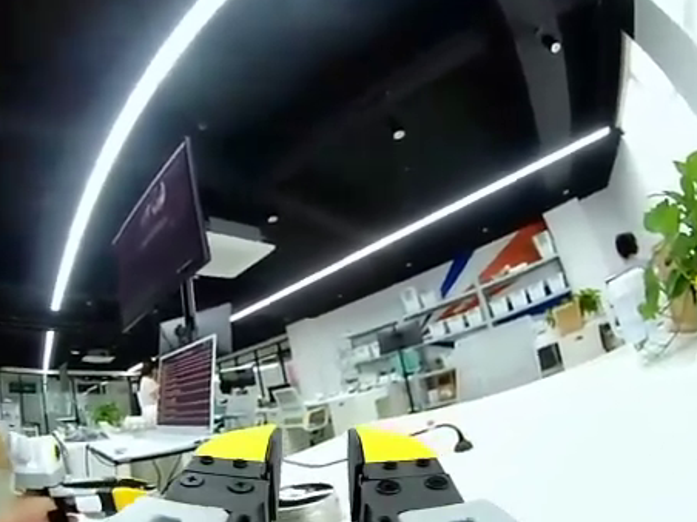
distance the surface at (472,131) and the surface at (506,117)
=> Approx. 0.42 metres.
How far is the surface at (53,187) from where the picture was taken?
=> Approx. 1.95 metres.
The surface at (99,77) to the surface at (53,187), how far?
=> Approx. 1.27 metres.
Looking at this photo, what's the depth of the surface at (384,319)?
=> Approx. 5.74 metres.
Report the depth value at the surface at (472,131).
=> Approx. 2.98 metres.
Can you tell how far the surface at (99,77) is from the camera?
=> Approx. 1.41 metres.
